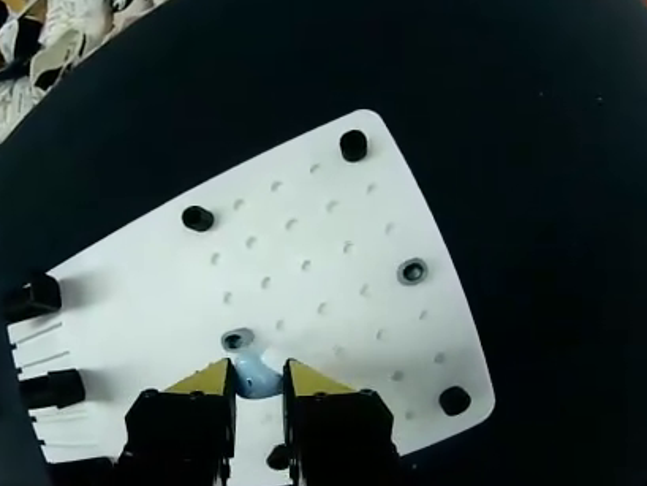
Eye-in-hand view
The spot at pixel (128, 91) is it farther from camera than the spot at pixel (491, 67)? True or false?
true
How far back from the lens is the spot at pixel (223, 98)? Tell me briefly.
Roughly 6.9 inches.
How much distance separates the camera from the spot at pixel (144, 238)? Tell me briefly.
Somewhere near 6.3 inches.
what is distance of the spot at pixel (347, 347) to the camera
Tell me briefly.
5.5 inches.
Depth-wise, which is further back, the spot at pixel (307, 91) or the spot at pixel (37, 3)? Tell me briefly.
It's the spot at pixel (37, 3).
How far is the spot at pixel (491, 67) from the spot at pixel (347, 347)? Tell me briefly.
Just about 6.7 inches.
